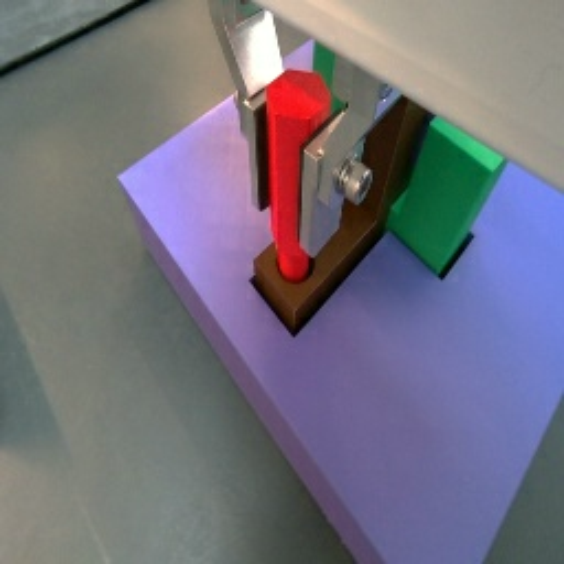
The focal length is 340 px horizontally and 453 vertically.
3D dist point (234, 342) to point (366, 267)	0.075 meters
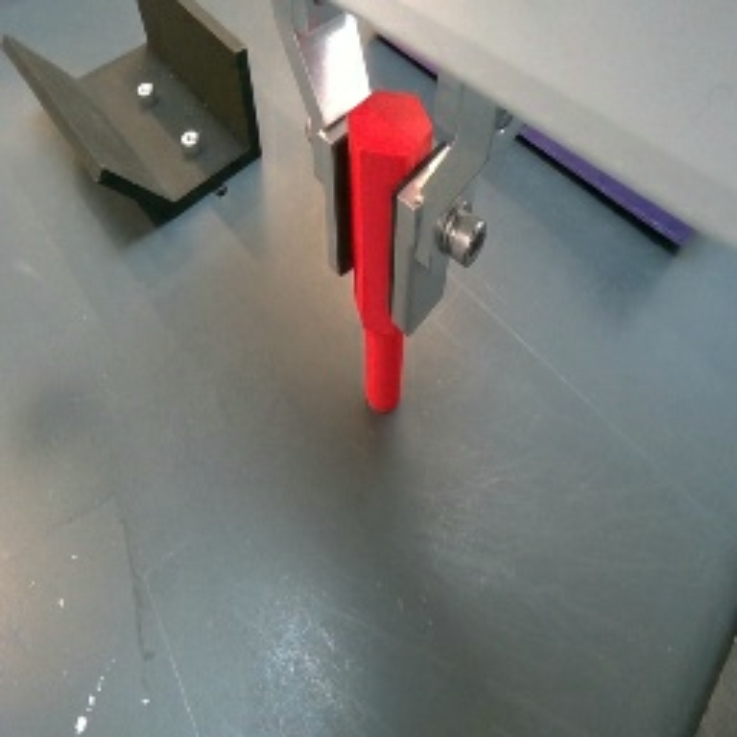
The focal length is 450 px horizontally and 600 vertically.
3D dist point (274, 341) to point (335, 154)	0.089 meters
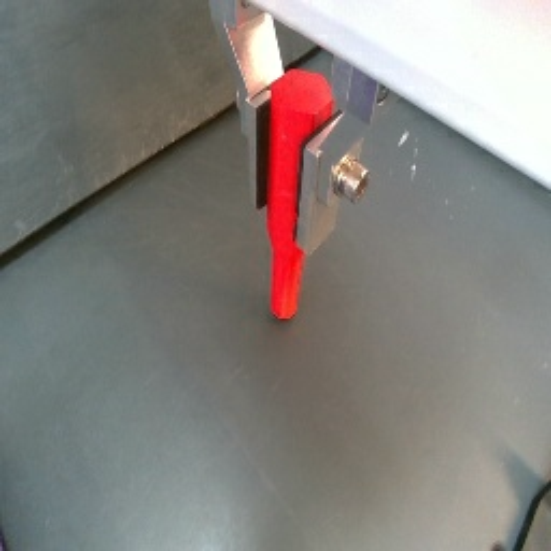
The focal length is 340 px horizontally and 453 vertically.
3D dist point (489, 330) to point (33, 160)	0.290 meters
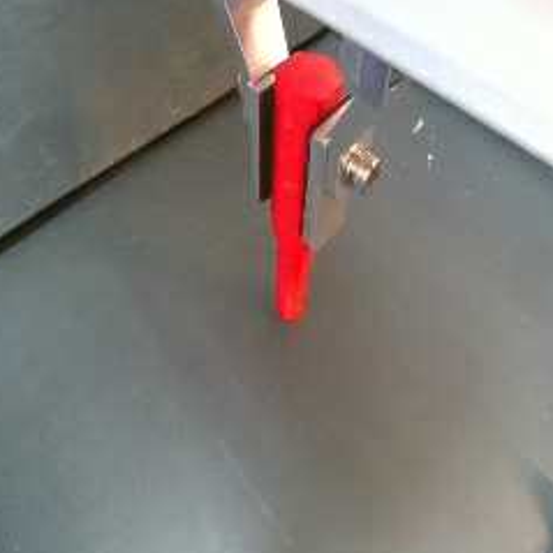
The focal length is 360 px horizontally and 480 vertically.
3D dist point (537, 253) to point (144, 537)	0.236 meters
